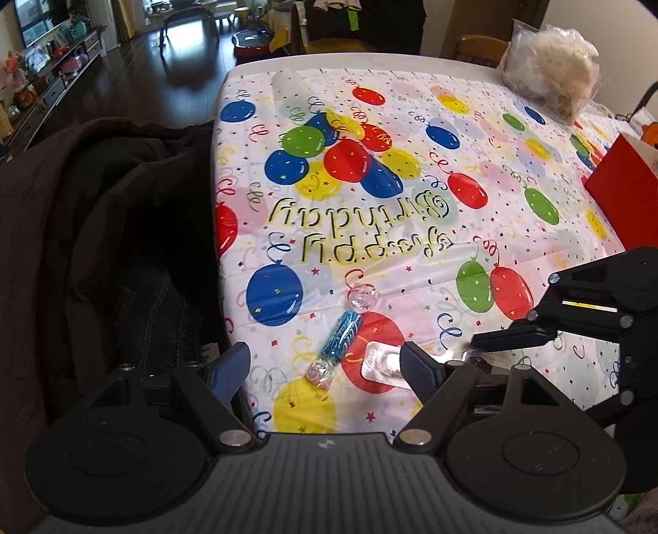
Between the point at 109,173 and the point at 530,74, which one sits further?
the point at 530,74

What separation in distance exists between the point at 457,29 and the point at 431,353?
2.549 meters

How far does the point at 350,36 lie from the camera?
146.0cm

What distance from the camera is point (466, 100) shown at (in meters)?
0.382

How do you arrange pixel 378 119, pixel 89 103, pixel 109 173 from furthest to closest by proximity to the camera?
pixel 89 103 > pixel 378 119 > pixel 109 173

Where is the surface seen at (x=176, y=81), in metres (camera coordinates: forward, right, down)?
(1.812, -1.139, -1.475)

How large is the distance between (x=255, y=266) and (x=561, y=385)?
0.846 feet

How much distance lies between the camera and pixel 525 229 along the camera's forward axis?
0.839 feet

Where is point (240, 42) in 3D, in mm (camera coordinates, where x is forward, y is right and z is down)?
(1947, -703, -1922)

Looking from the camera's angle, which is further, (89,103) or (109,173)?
(89,103)

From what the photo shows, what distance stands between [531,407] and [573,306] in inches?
4.30

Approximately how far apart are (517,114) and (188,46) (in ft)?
10.580

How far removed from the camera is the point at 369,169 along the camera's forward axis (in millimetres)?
268

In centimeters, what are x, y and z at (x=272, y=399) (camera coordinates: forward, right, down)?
(17.1, -3.2, 7.4)

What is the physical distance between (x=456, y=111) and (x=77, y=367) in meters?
0.492

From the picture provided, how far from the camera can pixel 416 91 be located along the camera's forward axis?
373 millimetres

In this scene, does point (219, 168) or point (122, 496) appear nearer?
point (122, 496)

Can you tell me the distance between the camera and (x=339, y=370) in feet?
0.600

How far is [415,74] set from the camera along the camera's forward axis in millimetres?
410

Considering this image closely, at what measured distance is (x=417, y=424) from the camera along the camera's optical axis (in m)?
0.064

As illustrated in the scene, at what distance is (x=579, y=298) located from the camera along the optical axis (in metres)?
0.131

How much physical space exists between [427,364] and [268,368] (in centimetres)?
10.3

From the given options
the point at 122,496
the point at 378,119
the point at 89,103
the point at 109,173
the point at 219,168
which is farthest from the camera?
the point at 89,103
